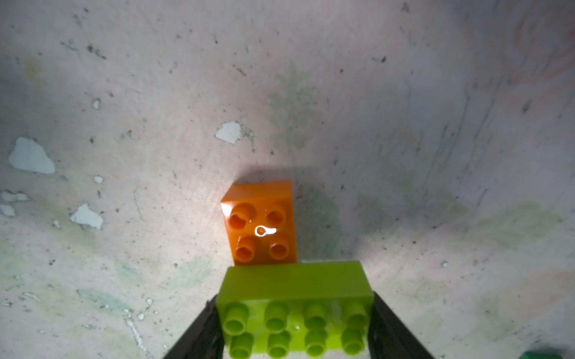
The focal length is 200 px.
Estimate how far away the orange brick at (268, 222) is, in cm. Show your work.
Real size ≈ 3.0 cm
Edges: (225, 226), (293, 221)
Apparent size = √((293 − 225)² + (226 − 221)²) = 68 px
Distance = focal length × real size ÷ apparent size = 200 × 3.0 ÷ 68 = 8.8 cm
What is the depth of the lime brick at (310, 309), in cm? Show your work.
Real size ≈ 5.9 cm
Edges: (219, 314), (371, 307)
Apparent size = √((371 − 219)² + (314 − 307)²) = 152 px
Distance = focal length × real size ÷ apparent size = 200 × 5.9 ÷ 152 = 7.8 cm
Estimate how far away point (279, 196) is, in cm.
8.8
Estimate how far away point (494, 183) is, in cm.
10.8
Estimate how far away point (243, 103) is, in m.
0.09
